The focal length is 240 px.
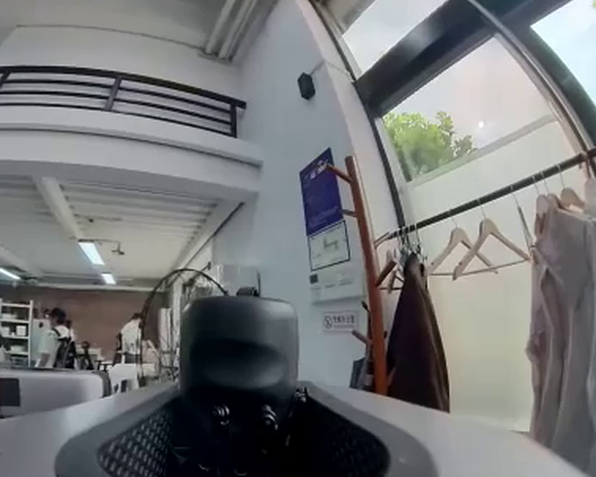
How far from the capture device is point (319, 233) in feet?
4.486

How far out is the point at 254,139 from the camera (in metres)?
2.241

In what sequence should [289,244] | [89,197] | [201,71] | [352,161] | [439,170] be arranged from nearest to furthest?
[352,161] < [439,170] < [289,244] < [89,197] < [201,71]

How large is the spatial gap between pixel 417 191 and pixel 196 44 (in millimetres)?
3211

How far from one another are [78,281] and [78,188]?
9.945 feet

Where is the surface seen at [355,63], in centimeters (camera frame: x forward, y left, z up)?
(170.4, -49.2, 137.1)

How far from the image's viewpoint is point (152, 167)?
59.16 inches

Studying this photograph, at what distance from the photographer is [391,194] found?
1.322 metres

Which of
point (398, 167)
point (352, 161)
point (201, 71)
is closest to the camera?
point (352, 161)

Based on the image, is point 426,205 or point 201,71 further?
point 201,71

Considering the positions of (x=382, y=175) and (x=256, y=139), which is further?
(x=256, y=139)

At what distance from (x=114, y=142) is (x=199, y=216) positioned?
1.528 meters

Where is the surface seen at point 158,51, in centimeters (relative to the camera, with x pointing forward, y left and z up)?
(217.4, 153.1, 230.7)

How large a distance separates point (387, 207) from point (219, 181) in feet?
4.093

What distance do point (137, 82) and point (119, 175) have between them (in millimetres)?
1239

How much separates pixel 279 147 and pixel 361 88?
2.386 ft

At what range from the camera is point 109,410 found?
5.6 centimetres

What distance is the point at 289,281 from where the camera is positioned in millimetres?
1546

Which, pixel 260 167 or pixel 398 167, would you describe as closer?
pixel 398 167

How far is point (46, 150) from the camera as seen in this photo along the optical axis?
105.6 cm

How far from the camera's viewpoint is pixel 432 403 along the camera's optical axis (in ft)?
1.626

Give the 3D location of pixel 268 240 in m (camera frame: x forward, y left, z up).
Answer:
(1.824, 0.222, -0.011)

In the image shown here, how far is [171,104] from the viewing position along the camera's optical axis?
2.015 m
